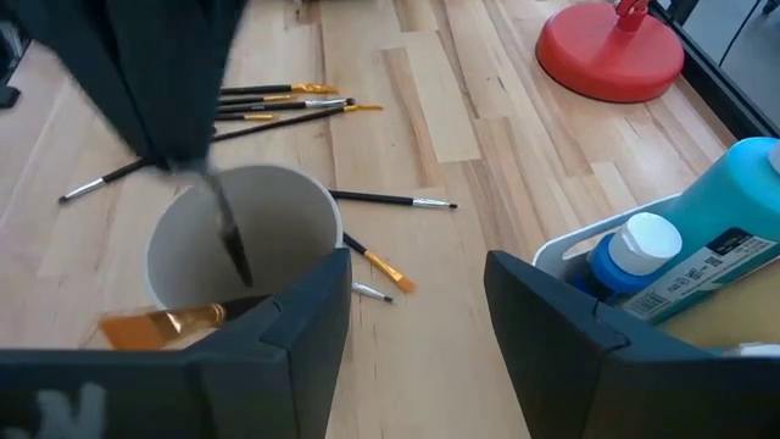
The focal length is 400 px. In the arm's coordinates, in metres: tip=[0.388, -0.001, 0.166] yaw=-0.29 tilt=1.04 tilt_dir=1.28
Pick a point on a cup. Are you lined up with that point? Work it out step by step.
Cup: at (288, 218)
Going straight down, the gripper lands at: (404, 426)
Offset right in the image ≈ -0.065 m
Offset up in the image ≈ 0.084 m
Image right, in the arm's axes = (cos(yaw), sin(yaw)) = (cos(-0.29), sin(-0.29)) = (0.958, -0.286)
Image up, in the arm's axes = (-sin(yaw), cos(yaw)) = (0.286, 0.958)
Move = offset right · image right + offset up · image up = -0.065 · (0.958, -0.286) + 0.084 · (0.286, 0.958) = (-0.038, 0.099) m
New position = tip + move = (0.388, -0.001) + (-0.038, 0.099) = (0.350, 0.098) m
Length of the move = √((-0.038)² + 0.099²) = 0.106 m
Lined up (within 0.02 m)? 0.106 ≥ 0.02, so no
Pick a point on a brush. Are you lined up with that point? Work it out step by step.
Brush: at (405, 284)
Going straight down, the gripper lands at: (404, 426)
Offset right in the image ≈ 0.003 m
Offset up in the image ≈ 0.092 m
Image right, in the arm's axes = (cos(yaw), sin(yaw)) = (cos(-0.29), sin(-0.29)) = (0.958, -0.286)
Image up, in the arm's axes = (-sin(yaw), cos(yaw)) = (0.286, 0.958)
Move = offset right · image right + offset up · image up = 0.003 · (0.958, -0.286) + 0.092 · (0.286, 0.958) = (0.029, 0.087) m
New position = tip + move = (0.388, -0.001) + (0.029, 0.087) = (0.417, 0.086) m
Length of the move = √(0.029² + 0.087²) = 0.092 m
Lined up (within 0.02 m)? 0.092 ≥ 0.02, so no
